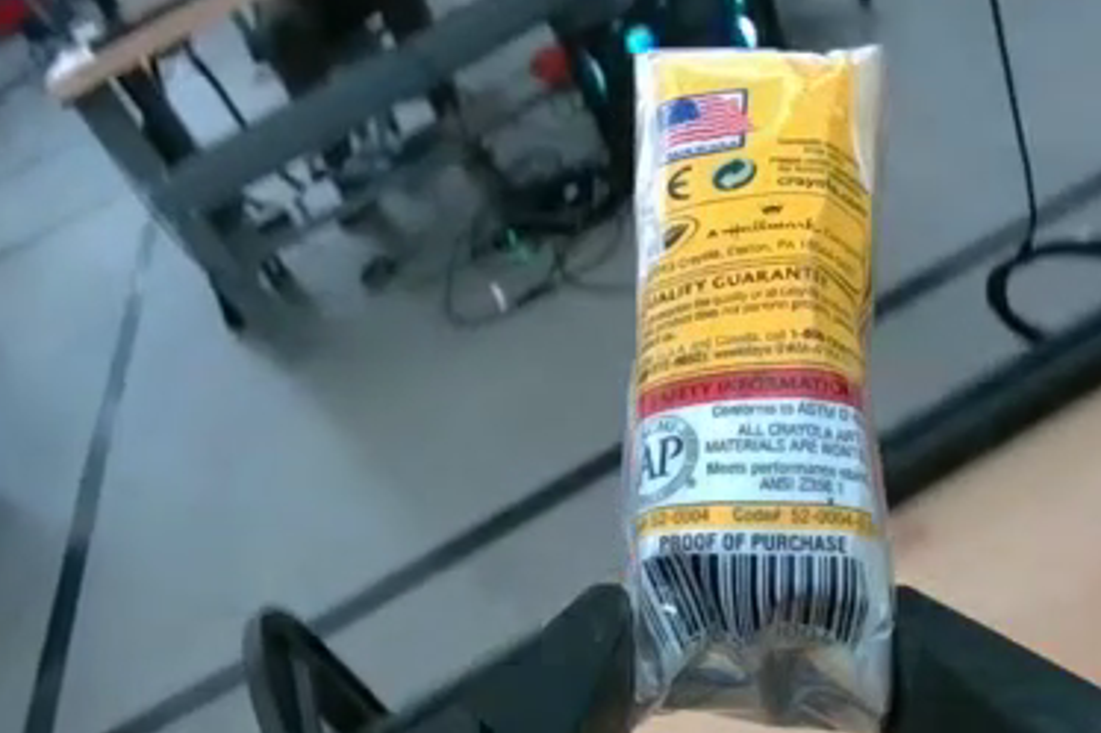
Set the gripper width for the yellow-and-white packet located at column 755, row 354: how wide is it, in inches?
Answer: 1.0 in
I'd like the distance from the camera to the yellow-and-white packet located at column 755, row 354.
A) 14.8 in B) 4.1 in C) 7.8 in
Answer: B
